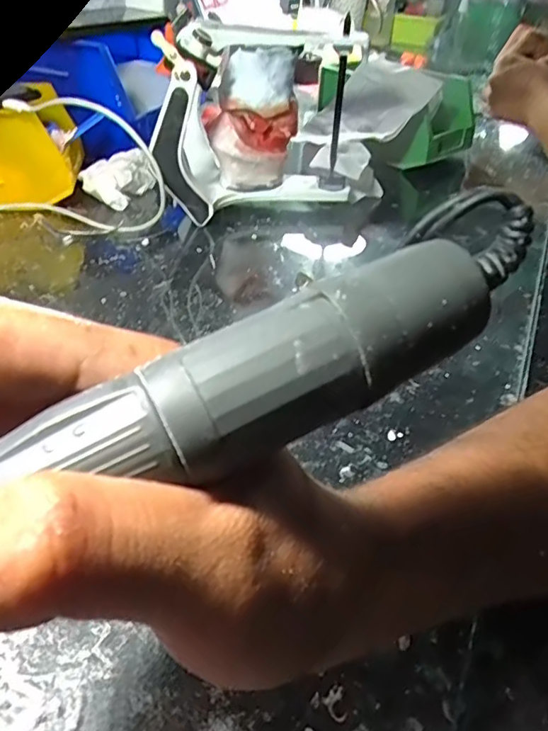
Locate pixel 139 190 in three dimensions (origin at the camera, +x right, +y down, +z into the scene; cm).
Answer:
(-13.5, -17.6, 55.3)

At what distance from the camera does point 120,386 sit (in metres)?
0.10

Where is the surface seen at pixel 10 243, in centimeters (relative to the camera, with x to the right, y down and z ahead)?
(-22.2, -10.3, 46.4)

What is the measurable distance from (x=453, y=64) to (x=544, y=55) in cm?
68.6

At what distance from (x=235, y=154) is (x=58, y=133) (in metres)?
0.17

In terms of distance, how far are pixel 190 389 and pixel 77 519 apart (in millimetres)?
30

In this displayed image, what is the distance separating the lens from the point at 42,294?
1.333 feet

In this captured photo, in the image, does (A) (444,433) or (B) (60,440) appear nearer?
(B) (60,440)

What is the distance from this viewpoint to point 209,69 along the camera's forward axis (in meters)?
0.42

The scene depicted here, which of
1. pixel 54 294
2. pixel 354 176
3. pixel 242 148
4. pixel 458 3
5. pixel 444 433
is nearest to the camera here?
pixel 444 433

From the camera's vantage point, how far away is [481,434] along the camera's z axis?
0.683 feet

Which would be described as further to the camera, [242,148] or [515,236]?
[242,148]

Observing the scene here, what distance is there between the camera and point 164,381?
0.10 m

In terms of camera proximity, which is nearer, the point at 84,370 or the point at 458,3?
the point at 84,370

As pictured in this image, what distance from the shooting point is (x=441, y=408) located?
1.068 ft

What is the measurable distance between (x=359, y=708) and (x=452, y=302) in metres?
0.16

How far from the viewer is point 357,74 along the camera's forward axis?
640 millimetres

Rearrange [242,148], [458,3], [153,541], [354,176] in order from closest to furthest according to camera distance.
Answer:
[153,541] → [242,148] → [354,176] → [458,3]

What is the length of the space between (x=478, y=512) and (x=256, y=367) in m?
0.11

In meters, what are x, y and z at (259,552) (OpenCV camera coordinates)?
(-0.003, 0.035, 0.103)

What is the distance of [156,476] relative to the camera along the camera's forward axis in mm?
97

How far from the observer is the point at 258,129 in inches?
19.08

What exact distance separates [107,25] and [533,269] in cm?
60.8
